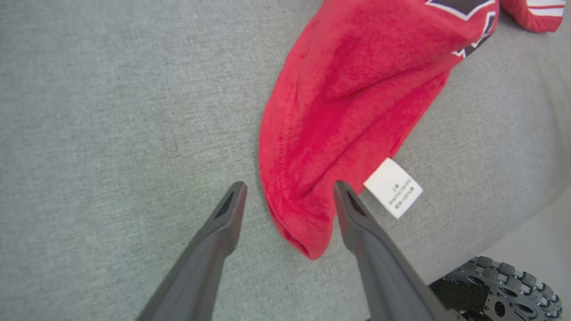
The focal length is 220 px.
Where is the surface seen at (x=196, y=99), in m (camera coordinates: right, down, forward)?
(-0.048, -0.030, 0.118)

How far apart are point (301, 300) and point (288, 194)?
0.059 metres

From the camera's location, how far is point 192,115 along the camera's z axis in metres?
0.115

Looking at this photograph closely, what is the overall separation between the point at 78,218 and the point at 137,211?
1.05 inches

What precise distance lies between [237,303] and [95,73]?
0.143 m

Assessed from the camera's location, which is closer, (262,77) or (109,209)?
(109,209)

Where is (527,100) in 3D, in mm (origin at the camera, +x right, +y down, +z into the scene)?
(219, -48, 184)

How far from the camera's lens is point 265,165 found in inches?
4.72

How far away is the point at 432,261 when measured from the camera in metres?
0.142

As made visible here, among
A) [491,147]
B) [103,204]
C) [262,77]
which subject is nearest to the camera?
[103,204]

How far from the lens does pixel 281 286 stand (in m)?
0.117

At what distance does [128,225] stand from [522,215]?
0.269 m

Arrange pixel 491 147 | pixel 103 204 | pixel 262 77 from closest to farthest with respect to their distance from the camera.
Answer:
1. pixel 103 204
2. pixel 262 77
3. pixel 491 147

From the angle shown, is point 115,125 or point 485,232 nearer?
point 115,125

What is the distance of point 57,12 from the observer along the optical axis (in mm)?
124

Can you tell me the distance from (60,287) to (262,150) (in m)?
0.114

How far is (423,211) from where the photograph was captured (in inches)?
5.76

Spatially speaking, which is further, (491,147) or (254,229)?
(491,147)

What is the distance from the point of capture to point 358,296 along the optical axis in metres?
0.126

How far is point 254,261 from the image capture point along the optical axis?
0.116 m

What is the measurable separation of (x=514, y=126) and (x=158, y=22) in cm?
27.8

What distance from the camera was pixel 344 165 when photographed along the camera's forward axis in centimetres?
13.1

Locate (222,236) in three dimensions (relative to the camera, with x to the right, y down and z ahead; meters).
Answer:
(-0.021, 0.028, 0.074)
